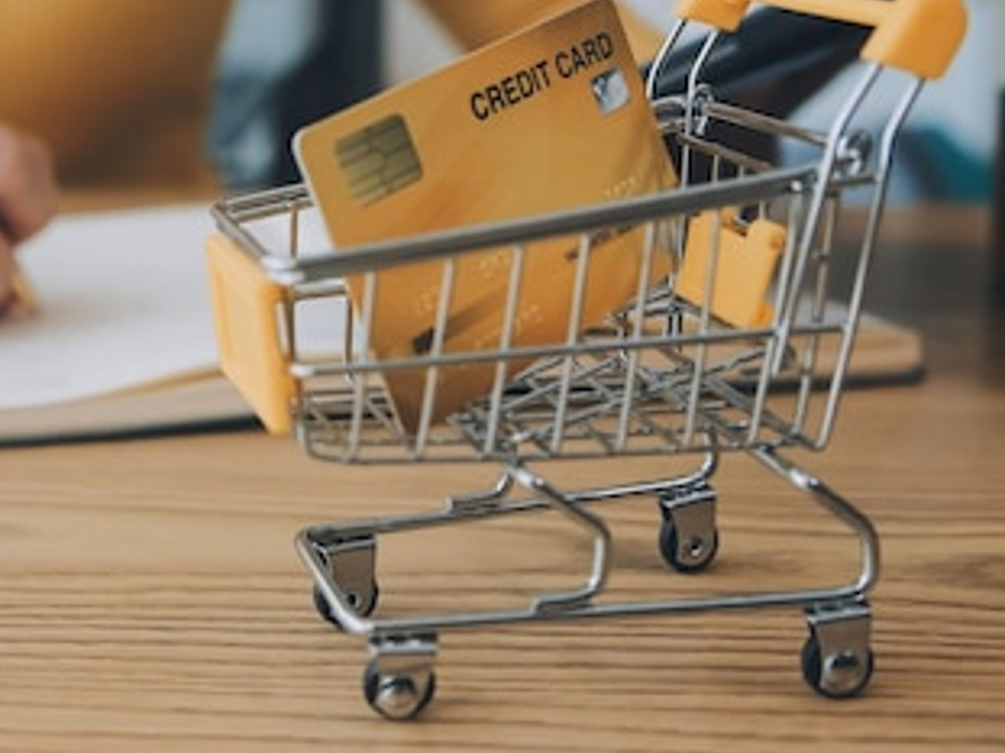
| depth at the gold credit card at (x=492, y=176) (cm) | 40 |
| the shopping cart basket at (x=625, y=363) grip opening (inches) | 4 |
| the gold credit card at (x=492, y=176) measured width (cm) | 7 |
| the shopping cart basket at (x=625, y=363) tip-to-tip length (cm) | 14 |
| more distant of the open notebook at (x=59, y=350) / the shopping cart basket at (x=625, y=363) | open notebook |
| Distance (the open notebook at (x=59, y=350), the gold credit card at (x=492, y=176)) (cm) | 19 |
